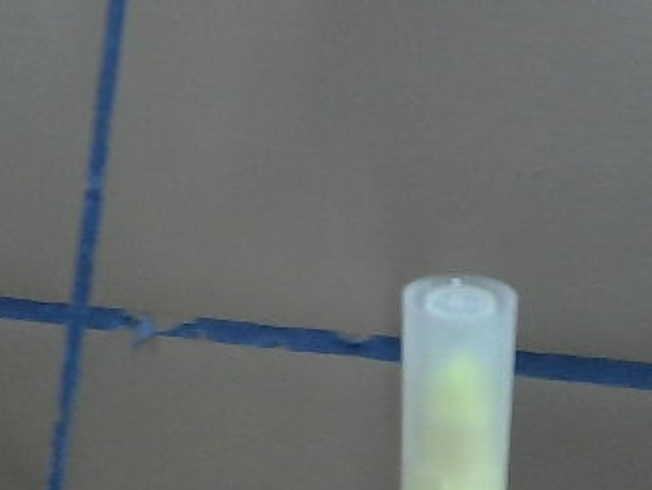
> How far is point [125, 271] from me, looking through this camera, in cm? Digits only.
40.1
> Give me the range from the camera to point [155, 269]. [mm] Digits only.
396
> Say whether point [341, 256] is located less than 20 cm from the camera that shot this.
no
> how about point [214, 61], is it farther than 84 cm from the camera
no
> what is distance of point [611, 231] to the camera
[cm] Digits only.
33.3
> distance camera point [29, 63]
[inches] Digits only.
17.1
